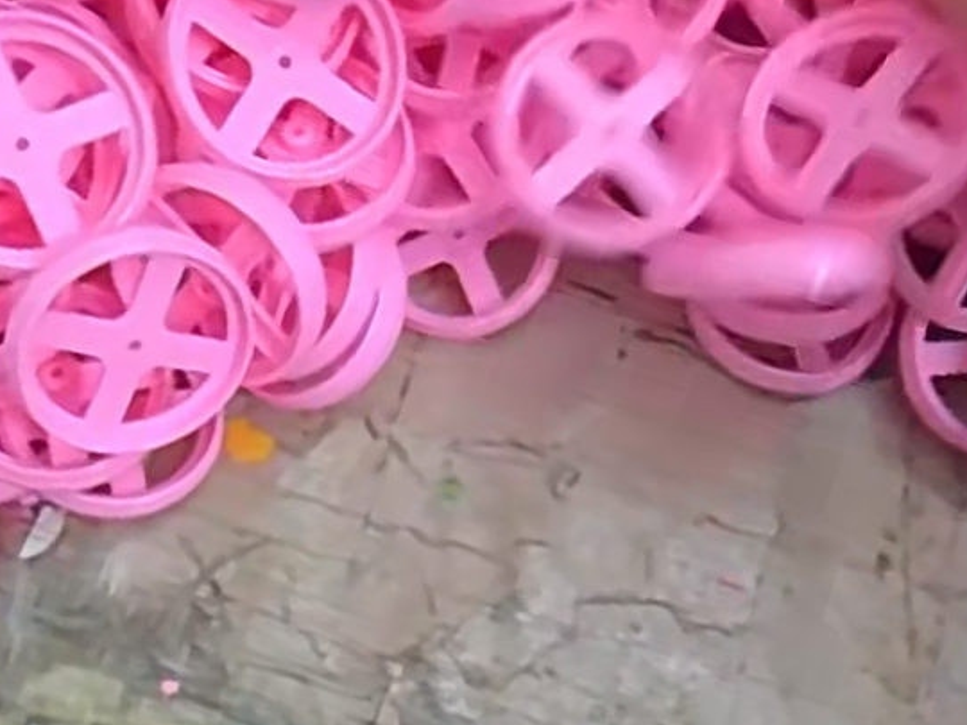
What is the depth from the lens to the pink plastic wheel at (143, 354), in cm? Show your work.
Edges: (4, 343), (252, 343)
True size across the view: about 6.6 cm
Apparent size = 252 - 4 = 248 px
Focal length: about 1240 px
Depth = focal length * true size / apparent size = 1240 * 6.6 / 248 = 33.0 cm
